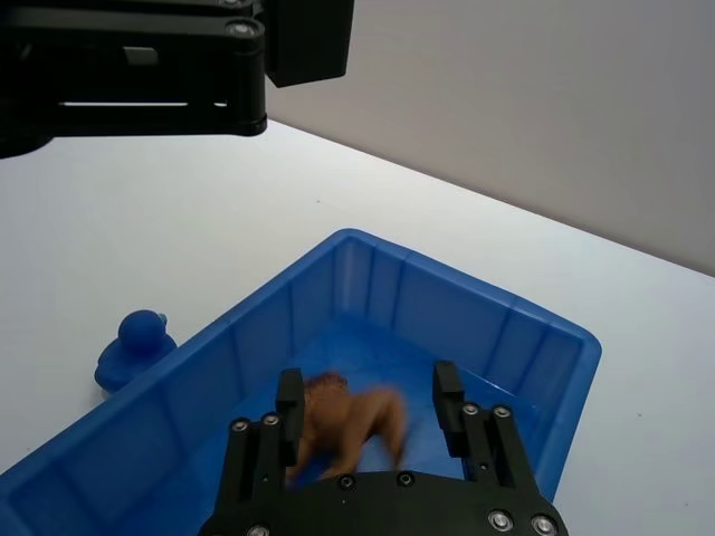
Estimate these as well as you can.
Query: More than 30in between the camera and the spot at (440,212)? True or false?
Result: False.
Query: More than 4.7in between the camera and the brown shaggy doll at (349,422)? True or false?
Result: True.
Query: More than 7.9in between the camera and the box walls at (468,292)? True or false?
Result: True.
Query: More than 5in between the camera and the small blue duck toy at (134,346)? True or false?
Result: True.
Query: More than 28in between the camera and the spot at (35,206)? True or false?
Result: False.
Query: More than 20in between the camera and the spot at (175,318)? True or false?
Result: False.
